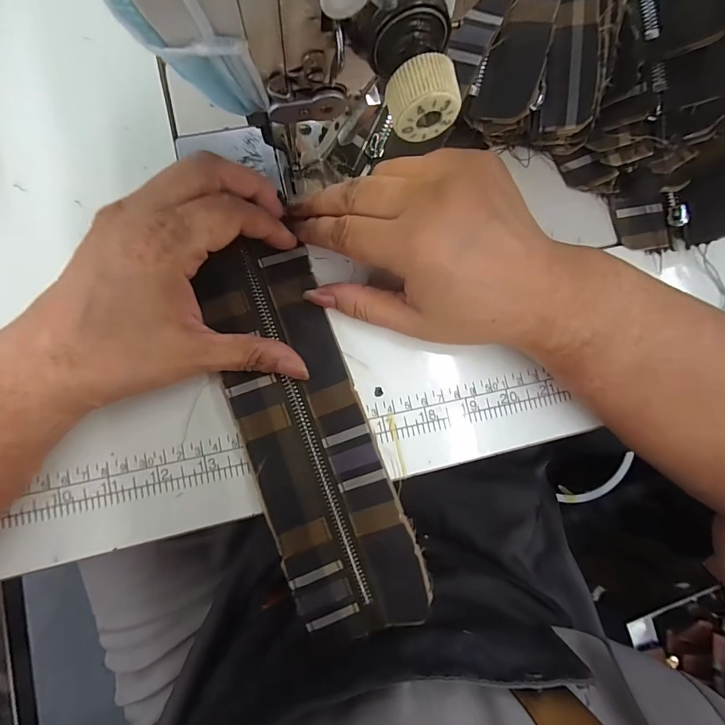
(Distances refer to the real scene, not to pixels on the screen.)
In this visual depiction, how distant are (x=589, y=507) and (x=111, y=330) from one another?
3.419 feet

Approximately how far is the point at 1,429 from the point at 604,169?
13.31 inches

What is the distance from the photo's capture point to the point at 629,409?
19.4 cm

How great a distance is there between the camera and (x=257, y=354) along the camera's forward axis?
19.6 cm

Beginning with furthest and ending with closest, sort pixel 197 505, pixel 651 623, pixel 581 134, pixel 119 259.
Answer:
pixel 651 623 > pixel 581 134 > pixel 197 505 > pixel 119 259

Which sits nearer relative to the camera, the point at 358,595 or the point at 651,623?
the point at 358,595

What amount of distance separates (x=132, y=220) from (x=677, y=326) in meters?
0.252

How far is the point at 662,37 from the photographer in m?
0.216

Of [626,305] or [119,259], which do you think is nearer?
[119,259]

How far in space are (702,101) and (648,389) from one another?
0.168m

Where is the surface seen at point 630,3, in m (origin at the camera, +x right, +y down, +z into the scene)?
(0.155, -0.208, 0.220)

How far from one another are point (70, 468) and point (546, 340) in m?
0.257

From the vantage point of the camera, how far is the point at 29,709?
430 millimetres

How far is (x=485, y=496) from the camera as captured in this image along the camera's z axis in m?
0.384

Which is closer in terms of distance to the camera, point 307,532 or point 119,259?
point 119,259

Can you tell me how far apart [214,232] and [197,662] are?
12.56 inches

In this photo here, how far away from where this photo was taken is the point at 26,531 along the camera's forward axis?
19.5cm

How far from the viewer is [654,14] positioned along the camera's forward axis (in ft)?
0.709

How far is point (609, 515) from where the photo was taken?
0.860 meters

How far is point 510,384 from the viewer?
227 millimetres

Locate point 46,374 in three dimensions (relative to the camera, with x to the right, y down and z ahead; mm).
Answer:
(-128, 5, 154)

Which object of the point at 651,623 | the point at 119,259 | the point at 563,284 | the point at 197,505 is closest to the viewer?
the point at 119,259

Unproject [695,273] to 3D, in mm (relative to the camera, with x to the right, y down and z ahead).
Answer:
(212, -57, 241)
